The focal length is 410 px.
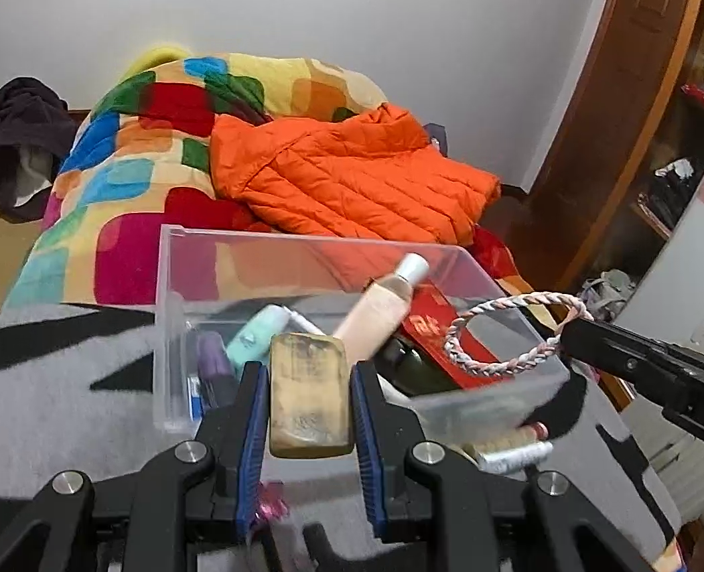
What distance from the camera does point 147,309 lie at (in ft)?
0.966

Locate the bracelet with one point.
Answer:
[506, 331]

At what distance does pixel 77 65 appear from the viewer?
1.212 m

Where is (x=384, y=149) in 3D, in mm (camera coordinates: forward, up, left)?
(724, 249, -62)

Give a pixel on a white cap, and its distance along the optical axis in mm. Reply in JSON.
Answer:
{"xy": [412, 269], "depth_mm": 300}

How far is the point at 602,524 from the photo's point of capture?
57 mm

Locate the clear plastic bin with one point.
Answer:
(205,246)

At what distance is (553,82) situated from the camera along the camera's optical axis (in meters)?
2.031

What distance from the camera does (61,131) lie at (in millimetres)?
676

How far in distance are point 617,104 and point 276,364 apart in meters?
2.381

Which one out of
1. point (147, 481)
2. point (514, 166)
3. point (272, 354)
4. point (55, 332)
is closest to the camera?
point (147, 481)

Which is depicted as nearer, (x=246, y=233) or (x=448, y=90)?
(x=246, y=233)

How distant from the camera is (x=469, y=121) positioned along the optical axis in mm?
2069

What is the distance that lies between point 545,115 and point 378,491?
2658 millimetres

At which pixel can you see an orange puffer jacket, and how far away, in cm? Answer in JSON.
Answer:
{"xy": [352, 173], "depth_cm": 63.4}

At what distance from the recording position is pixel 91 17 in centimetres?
110.3

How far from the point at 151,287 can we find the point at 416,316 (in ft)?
0.945

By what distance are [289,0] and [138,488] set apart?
5.840ft

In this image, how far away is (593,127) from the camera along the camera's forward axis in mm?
1910

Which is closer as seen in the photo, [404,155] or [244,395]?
[244,395]

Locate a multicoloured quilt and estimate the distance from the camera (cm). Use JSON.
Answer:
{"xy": [138, 173], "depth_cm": 58.3}

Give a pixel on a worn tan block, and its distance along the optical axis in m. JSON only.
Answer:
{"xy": [310, 404], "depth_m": 0.115}

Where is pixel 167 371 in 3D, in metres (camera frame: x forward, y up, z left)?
(0.172, -0.040, 0.083)
